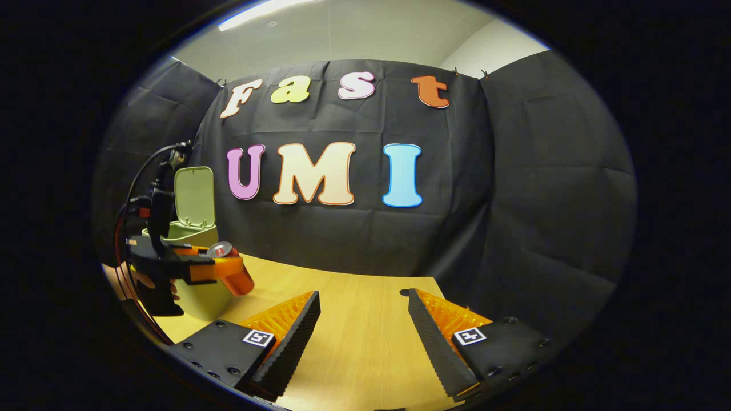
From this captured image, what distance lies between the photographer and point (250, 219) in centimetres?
78.9

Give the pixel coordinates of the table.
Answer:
(354, 319)

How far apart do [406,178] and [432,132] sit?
0.950 ft

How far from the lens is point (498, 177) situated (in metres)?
0.679

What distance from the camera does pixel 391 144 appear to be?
0.735m

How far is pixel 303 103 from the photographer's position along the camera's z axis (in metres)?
0.755

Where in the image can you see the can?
[241,285]

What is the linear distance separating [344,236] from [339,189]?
0.230 metres

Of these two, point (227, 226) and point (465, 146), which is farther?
point (227, 226)

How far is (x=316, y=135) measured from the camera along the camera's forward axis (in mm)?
756

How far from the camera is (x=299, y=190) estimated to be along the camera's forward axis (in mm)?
771

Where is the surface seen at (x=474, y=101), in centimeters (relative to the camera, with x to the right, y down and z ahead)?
(59.8, -67.6, 68.1)

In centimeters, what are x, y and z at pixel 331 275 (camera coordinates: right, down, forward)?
(-14.4, 32.0, 72.5)

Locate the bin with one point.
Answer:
[204, 301]

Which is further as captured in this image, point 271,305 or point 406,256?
point 406,256

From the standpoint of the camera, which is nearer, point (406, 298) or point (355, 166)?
point (406, 298)

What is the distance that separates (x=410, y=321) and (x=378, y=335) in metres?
0.123

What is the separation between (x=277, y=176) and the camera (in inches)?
30.27

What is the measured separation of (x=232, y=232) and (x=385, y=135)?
981mm

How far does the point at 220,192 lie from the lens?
791 mm
